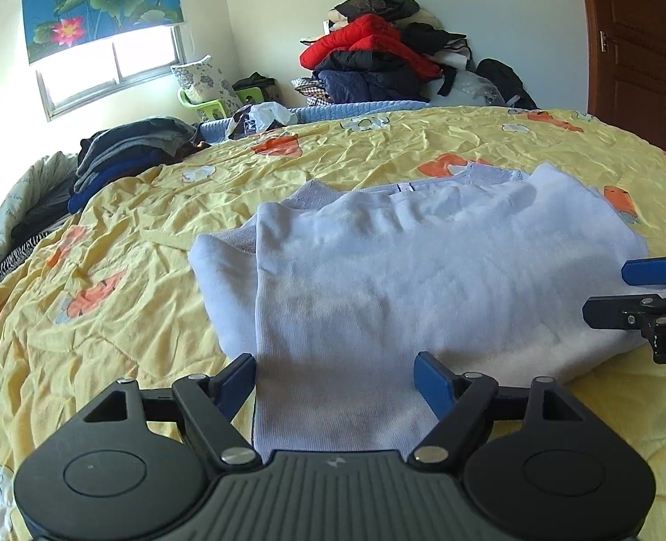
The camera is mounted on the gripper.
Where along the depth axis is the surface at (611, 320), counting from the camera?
Maybe 12.6 cm.
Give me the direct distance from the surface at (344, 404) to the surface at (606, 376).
Roughly 14.3 cm.
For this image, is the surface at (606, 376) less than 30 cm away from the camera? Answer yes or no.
Yes
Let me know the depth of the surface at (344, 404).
That's 14.0 cm.
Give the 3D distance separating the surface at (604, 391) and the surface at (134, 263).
Best guess: 38.7 cm.
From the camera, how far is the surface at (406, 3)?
I'd say 126.4 cm.
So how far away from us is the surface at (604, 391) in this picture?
About 11.7 cm from the camera.
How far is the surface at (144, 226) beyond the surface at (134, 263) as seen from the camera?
The surface at (144, 226) sits 7.2 cm further back.
